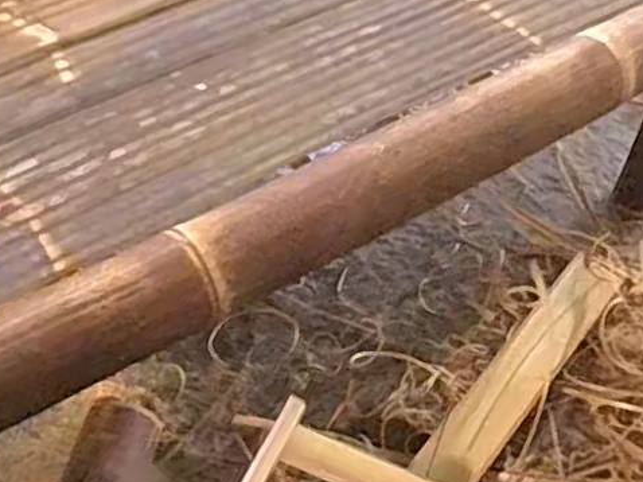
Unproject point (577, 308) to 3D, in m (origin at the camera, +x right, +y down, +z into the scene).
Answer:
(0.319, 0.084, 1.003)

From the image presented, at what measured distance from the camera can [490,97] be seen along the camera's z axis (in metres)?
0.72

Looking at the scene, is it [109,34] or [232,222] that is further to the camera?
[109,34]

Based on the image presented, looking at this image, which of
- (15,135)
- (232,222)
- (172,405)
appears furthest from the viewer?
(172,405)

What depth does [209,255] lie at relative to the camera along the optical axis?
626 mm

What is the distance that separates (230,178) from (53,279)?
0.536 ft

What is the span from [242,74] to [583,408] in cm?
53.7

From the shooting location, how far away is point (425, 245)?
1097 millimetres

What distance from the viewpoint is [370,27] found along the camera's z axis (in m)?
0.82

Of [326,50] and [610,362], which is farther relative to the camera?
[610,362]

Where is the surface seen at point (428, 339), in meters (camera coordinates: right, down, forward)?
(0.131, 0.121, 0.997)

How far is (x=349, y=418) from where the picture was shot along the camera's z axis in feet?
3.05

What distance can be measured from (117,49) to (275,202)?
0.24 m

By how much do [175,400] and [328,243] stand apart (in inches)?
13.81

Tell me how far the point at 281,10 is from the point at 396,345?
1.332 feet

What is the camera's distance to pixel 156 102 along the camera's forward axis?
0.75 meters

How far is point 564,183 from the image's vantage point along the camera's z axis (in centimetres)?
116.6

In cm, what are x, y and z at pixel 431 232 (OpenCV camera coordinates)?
(14.9, -1.1, 111.1)

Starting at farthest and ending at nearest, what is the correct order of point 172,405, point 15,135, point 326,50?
point 172,405
point 326,50
point 15,135

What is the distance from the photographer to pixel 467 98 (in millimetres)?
720

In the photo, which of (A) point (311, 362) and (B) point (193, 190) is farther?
(A) point (311, 362)

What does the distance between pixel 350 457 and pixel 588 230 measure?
0.48 metres

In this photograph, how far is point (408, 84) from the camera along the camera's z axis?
780 millimetres
